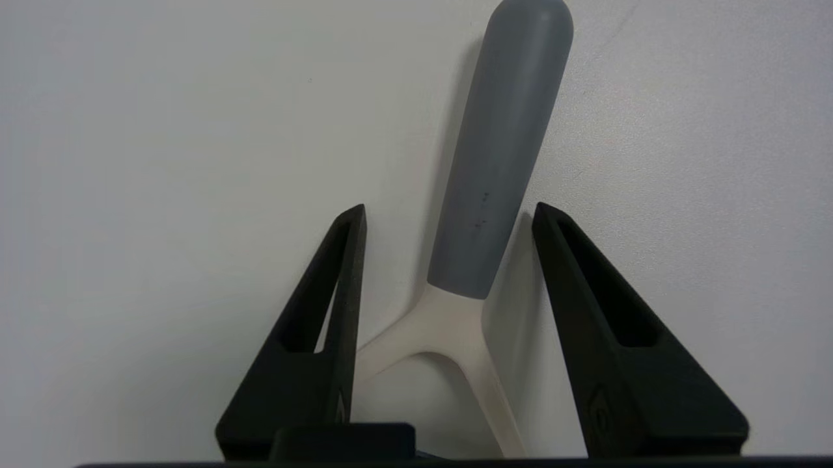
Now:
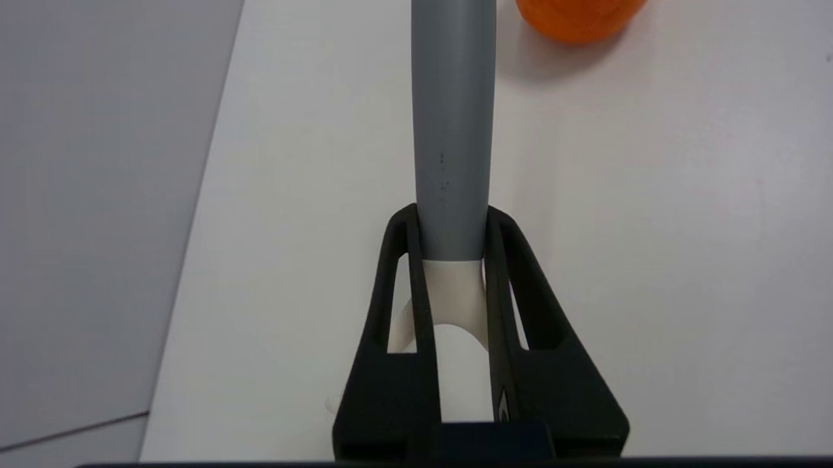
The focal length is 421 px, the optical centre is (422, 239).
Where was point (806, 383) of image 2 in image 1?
[691, 123]
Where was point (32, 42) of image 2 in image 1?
out of view
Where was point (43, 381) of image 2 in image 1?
out of view
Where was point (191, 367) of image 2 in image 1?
out of view
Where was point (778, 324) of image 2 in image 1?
[670, 42]
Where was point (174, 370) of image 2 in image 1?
out of view
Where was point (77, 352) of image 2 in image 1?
out of view
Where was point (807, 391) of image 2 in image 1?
[691, 134]
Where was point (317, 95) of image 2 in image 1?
out of view
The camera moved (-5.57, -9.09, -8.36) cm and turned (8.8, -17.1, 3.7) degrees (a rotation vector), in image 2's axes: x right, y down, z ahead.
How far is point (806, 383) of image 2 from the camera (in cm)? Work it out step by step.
Same point in image 1: (691, 123)
Lens distortion: small
With the camera's turn undone = (691, 123) rotated by (-8.8, 17.1, -3.7) degrees = (891, 142)
Parallax in y = 142 - 383 = -241 px
Pixels from centre = 142 - 239 = -97 px
Depth = (focal length * move down - pixels from centre * move ahead) / parallax = (421 * (-9.09) - (-97) * (-8.36)) / (-241) = (-3826.89 - 810.92) / (-241) = -4637.81 / (-241) = 19.2 cm
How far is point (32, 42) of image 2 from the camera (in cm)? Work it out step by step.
Same point in image 1: out of view, so can't triangulate
Depth ~ 22.0 cm
